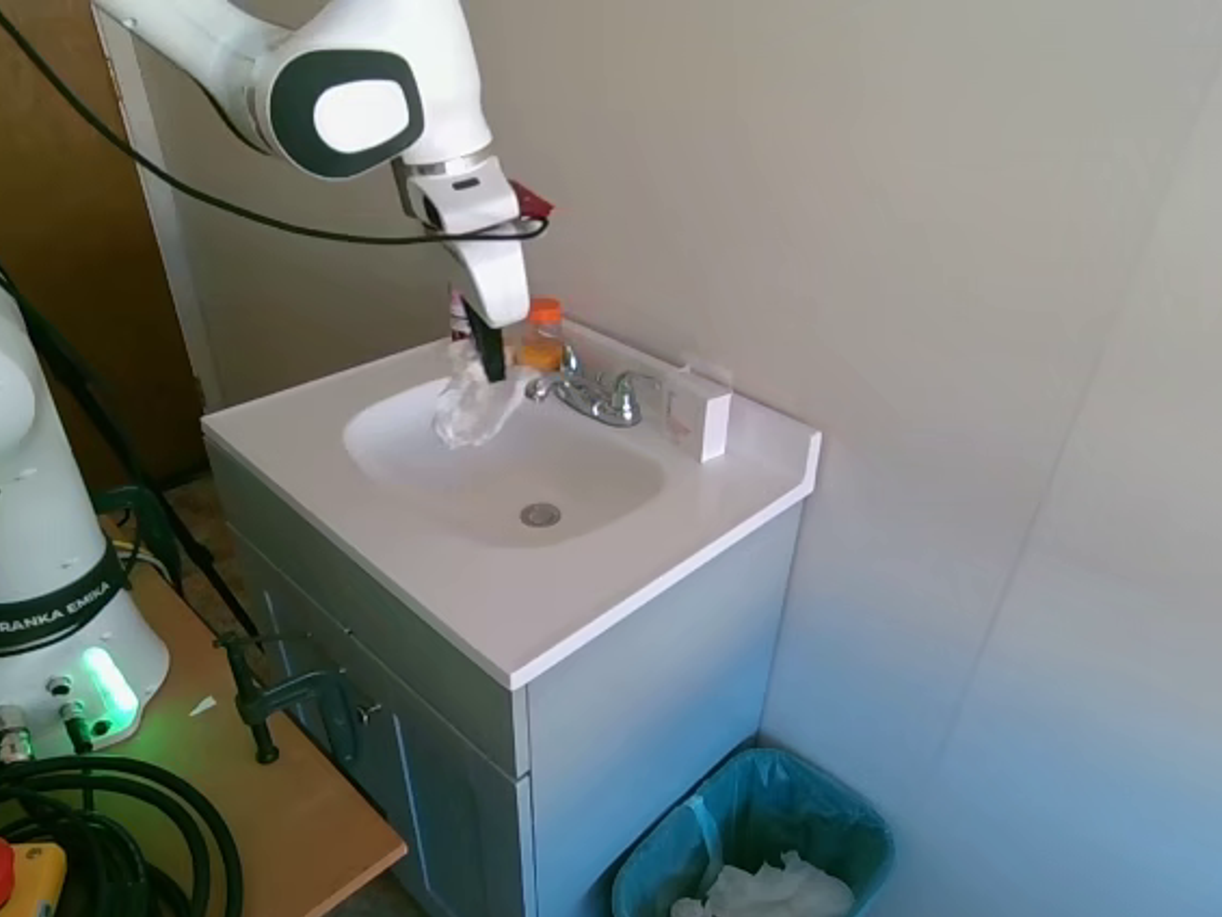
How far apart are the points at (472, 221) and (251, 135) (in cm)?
18.2
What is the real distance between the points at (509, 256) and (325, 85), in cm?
17.4
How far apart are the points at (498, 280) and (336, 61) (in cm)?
18.6
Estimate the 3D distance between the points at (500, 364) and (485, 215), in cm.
18.5
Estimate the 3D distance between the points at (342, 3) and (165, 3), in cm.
12.8
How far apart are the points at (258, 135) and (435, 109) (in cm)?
13.5
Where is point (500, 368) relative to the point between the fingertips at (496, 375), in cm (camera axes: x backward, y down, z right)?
1.1, -0.5, 0.6
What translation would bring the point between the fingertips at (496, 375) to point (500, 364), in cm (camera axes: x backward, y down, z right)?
1.4, -0.8, 0.6
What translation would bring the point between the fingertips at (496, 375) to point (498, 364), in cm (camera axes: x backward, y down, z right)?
1.6, -0.8, 0.4
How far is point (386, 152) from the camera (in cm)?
63.1
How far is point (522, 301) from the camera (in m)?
0.703
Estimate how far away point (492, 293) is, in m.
0.689
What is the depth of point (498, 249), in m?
0.678
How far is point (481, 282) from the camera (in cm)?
68.1
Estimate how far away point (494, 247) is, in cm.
67.6
